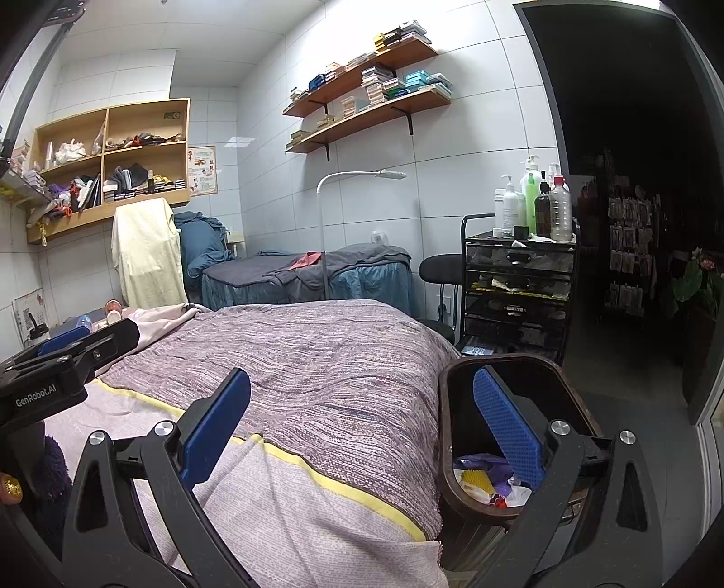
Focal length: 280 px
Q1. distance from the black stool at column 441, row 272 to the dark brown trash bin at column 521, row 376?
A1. ~782 mm

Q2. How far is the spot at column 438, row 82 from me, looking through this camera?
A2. ~987 mm

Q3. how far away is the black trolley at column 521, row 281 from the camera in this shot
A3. ~679 mm

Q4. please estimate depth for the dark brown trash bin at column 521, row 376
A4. ~416 mm

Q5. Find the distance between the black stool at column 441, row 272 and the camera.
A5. ~1160 mm

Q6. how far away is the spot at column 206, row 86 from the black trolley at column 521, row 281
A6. ~3822 mm

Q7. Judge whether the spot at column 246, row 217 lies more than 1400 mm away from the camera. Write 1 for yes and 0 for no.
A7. 1

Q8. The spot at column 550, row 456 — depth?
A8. ~57 mm

